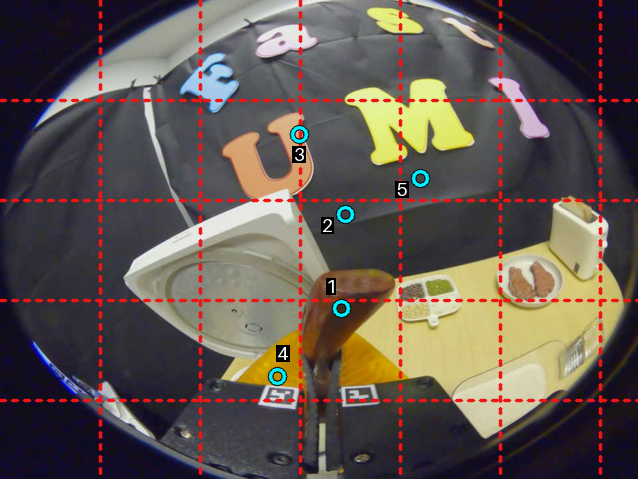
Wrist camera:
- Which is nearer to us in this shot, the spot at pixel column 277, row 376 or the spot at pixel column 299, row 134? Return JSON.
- {"result": "spot at pixel column 277, row 376"}
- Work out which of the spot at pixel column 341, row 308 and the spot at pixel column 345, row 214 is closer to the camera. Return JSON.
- {"result": "spot at pixel column 341, row 308"}
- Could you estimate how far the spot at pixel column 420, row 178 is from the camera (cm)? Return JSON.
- {"result_cm": 59.0}
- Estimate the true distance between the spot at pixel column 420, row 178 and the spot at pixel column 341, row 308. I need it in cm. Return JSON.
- {"result_cm": 65.0}
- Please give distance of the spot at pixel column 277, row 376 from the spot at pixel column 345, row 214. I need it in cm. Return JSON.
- {"result_cm": 64.4}
